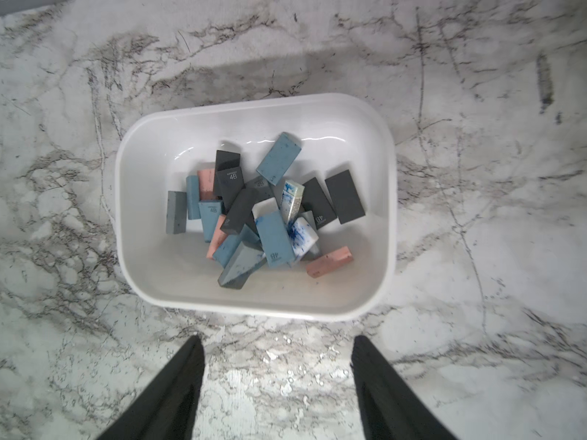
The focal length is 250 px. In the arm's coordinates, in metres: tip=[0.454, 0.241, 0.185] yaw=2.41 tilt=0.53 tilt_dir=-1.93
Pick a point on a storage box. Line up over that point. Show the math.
Storage box: pixel (241, 306)
Going straight down, the gripper lands at: (313, 273)
Error right in the picture ~ -0.059 m
Error up in the picture ~ -0.022 m
Picture right, in the arm's axes = (cos(yaw), sin(yaw)) = (cos(2.41), sin(2.41)) = (-0.744, 0.668)
Picture up, in the arm's axes = (-sin(yaw), cos(yaw)) = (-0.668, -0.744)
Move = error right * picture right + error up * picture up = -0.059 * (-0.744, 0.668) + (-0.022) * (-0.668, -0.744) = (0.059, -0.023) m
New position = tip + move = (0.454, 0.241) + (0.059, -0.023) = (0.513, 0.218) m
Distance to move = sqrt(0.059**2 + (-0.023)**2) = 0.063 m
Lined up already (within 0.02 m)? 0.063 >= 0.02, so no
